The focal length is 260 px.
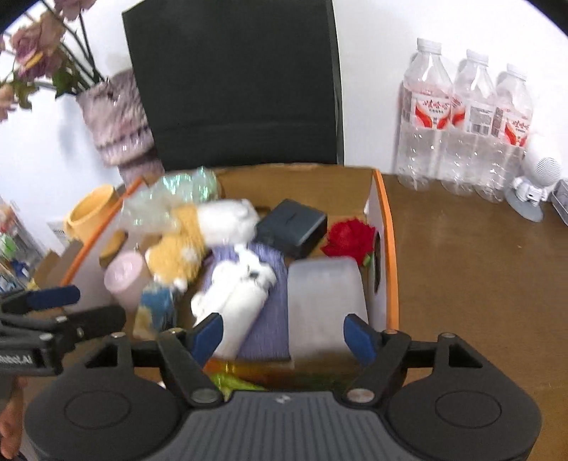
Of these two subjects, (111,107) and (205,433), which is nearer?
(205,433)

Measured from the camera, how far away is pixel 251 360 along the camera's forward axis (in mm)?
210

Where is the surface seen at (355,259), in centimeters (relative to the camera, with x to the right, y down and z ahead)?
(6.8, 0.4, 24.9)

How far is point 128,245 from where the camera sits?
319 mm

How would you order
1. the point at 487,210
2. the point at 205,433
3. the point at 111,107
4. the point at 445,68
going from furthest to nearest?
the point at 487,210 → the point at 111,107 → the point at 445,68 → the point at 205,433

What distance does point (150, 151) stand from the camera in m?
0.372

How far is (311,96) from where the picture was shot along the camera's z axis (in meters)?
0.231

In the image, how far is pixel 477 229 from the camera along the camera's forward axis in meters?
0.286

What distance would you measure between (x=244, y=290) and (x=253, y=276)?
0.67 inches

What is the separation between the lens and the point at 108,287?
0.233 meters

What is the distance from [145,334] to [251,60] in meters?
0.292

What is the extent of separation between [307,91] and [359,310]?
0.212 meters

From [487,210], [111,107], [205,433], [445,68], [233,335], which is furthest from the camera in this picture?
[487,210]

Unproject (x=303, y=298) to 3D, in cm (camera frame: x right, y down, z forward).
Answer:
(1.5, 3.5, 21.4)

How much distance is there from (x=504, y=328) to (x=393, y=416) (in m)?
0.253

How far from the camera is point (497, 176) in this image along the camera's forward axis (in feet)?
1.007

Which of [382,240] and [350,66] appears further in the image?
[350,66]

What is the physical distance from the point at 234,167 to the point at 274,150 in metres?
0.057

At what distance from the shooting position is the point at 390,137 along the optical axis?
1.165 feet

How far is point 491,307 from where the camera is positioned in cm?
21.3

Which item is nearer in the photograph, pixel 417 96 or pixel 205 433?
pixel 205 433

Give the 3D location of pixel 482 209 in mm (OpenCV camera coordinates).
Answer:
(295, -68, 310)

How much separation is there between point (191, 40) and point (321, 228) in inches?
10.26
